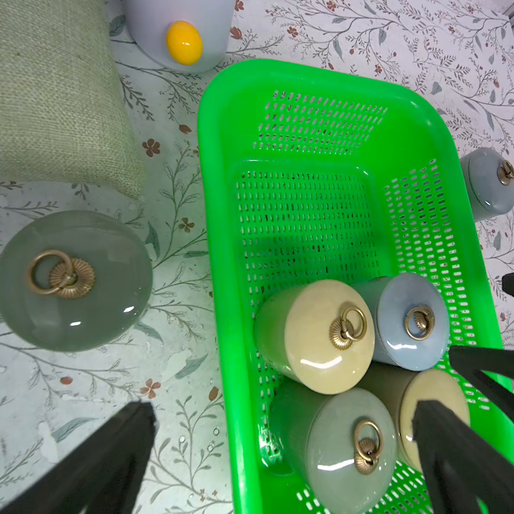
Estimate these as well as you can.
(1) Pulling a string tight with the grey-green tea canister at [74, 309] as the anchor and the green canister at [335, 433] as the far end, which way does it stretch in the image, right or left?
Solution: Right.
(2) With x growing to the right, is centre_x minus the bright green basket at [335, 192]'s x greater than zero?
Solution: No.
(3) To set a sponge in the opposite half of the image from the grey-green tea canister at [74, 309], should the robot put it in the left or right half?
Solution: Right.
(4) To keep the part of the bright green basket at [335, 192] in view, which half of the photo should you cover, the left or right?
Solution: Left.
